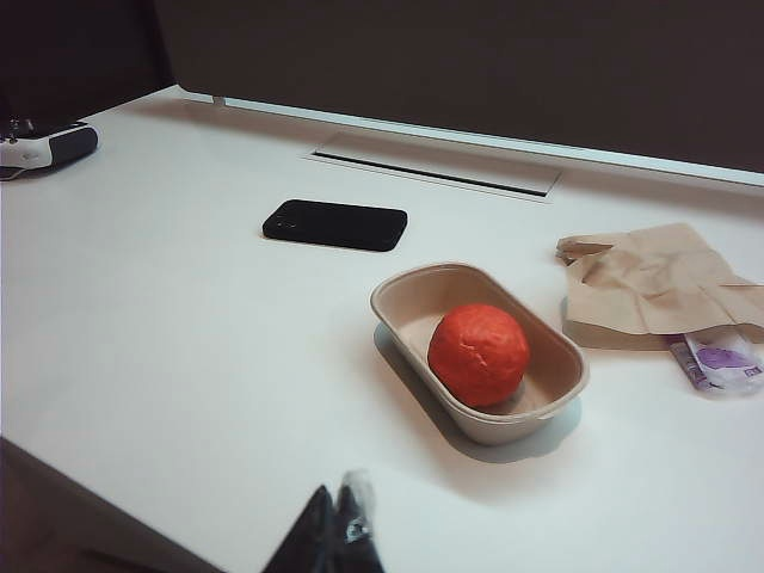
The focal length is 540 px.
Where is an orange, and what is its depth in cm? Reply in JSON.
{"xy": [478, 353], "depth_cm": 37.7}
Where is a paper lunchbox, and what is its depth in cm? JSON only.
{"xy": [400, 300], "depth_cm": 48.3}
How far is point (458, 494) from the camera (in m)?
0.359
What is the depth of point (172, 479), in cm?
37.7
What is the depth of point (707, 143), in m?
0.690
